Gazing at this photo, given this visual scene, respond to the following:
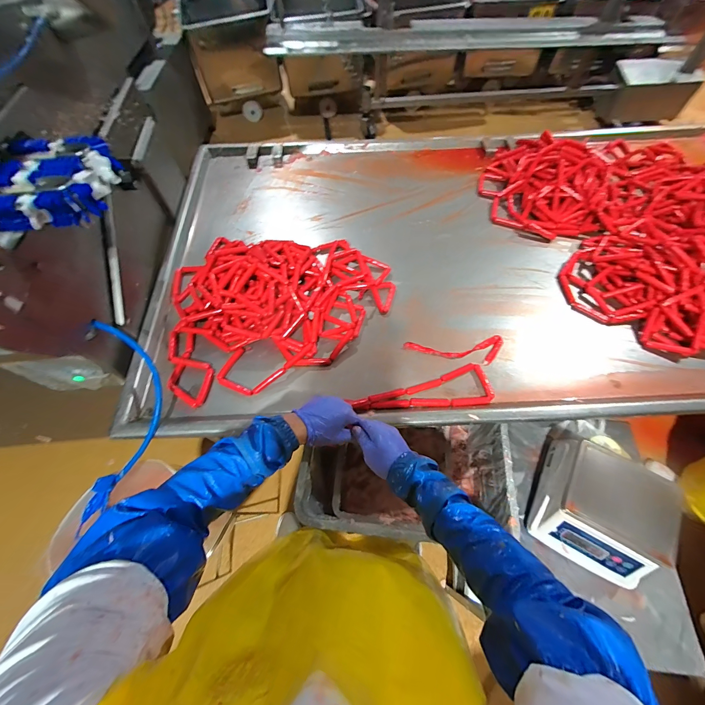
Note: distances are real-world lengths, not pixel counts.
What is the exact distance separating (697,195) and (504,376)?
2.866 ft

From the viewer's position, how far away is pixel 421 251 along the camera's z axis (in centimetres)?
101.2

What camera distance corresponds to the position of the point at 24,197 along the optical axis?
505mm

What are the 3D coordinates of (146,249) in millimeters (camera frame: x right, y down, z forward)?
(-629, -315, 970)

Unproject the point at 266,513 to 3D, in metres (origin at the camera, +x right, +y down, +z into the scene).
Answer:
(-0.380, 0.712, 1.406)

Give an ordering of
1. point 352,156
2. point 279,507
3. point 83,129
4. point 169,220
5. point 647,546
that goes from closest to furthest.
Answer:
point 647,546
point 83,129
point 169,220
point 352,156
point 279,507

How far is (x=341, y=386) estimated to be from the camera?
81.6 centimetres

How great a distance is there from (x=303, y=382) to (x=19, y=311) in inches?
21.51

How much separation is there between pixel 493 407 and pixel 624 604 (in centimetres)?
51.3

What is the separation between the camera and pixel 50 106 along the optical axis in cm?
65.9

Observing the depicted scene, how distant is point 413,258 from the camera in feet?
3.276

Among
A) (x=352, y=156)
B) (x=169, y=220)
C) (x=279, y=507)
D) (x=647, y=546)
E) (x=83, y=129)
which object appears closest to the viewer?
(x=647, y=546)

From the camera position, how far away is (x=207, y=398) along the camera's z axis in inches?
30.73

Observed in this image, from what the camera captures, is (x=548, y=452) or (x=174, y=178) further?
(x=174, y=178)

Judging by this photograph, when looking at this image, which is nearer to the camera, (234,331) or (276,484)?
(234,331)

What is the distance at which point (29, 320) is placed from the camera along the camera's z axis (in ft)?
1.898

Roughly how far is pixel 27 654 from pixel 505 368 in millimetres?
896

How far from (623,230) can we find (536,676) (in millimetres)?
1196

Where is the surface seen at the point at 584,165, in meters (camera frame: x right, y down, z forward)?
(0.782, -0.630, 1.069)

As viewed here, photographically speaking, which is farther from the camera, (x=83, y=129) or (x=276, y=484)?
(x=276, y=484)

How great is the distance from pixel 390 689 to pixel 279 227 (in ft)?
3.670

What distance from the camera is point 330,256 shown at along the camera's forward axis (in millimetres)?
959

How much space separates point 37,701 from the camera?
191mm
